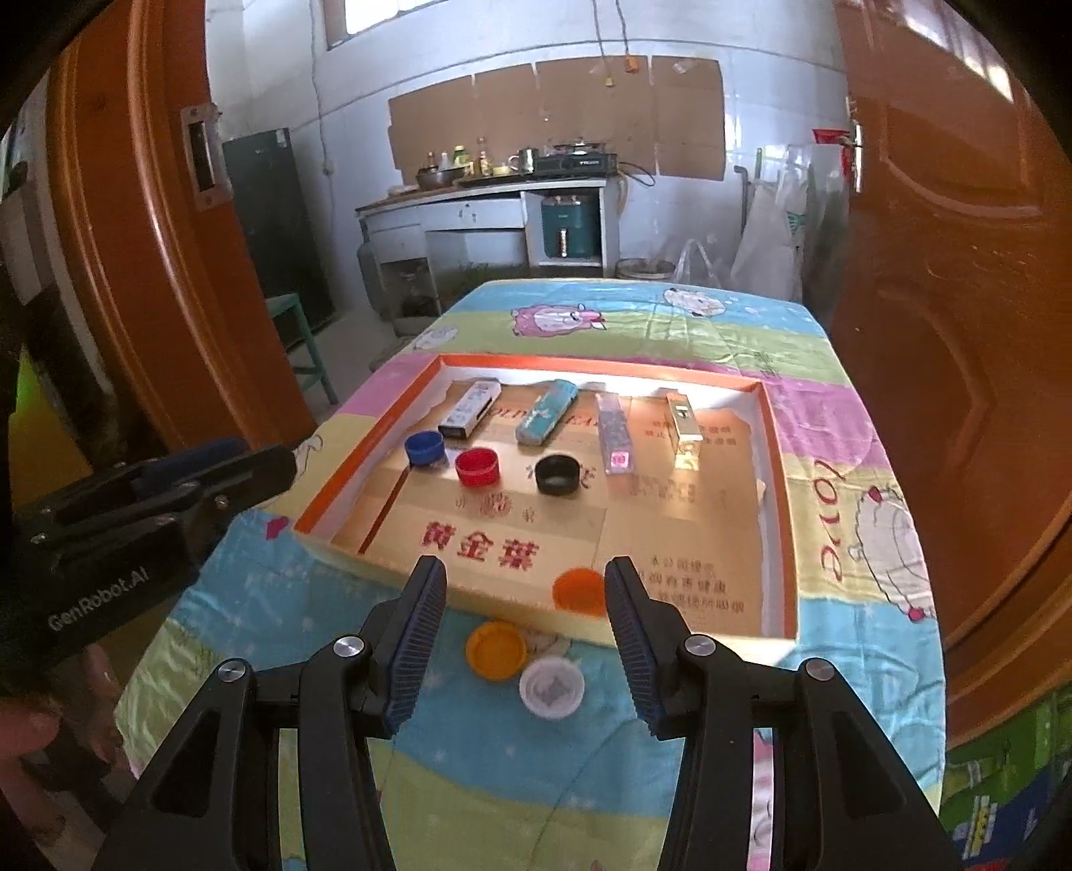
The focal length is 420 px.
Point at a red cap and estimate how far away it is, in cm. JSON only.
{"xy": [478, 463], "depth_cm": 29.5}
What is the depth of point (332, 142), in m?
1.85
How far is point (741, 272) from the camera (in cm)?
125.1
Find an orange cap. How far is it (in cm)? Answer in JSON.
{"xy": [496, 651], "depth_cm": 19.5}
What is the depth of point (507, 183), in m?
1.41
